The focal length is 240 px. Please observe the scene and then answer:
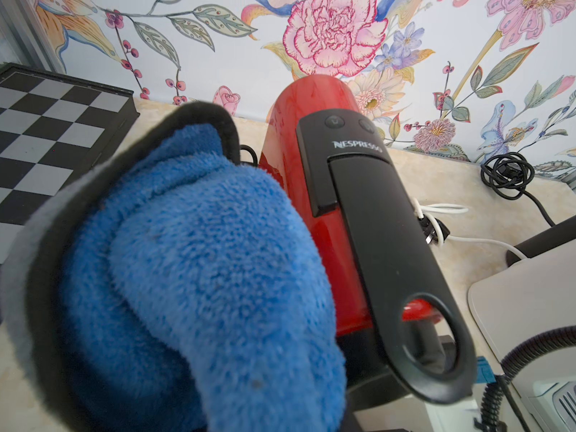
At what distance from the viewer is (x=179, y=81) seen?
432mm

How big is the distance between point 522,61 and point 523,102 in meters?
0.10

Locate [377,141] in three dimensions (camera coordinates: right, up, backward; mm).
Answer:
(58, 44, -151)

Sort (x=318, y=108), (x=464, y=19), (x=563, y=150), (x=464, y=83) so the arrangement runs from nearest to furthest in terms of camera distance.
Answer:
(x=318, y=108)
(x=464, y=19)
(x=464, y=83)
(x=563, y=150)

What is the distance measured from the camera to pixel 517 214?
473 millimetres

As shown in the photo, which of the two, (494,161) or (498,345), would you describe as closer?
(498,345)

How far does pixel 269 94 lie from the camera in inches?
17.64

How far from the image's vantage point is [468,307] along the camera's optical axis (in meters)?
0.33

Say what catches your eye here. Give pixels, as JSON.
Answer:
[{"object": "blue cloth", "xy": [201, 269]}]

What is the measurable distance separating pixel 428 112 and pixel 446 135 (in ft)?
0.28

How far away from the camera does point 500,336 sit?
0.29 metres

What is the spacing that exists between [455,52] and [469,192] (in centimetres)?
24.9

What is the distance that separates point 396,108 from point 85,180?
0.53 metres

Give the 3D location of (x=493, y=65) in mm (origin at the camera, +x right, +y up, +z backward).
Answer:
(366, 250, -405)

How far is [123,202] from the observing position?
0.06 metres

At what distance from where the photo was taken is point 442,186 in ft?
1.54

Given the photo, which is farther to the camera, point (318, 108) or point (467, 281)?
point (467, 281)

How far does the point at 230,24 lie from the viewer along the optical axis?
0.36 metres
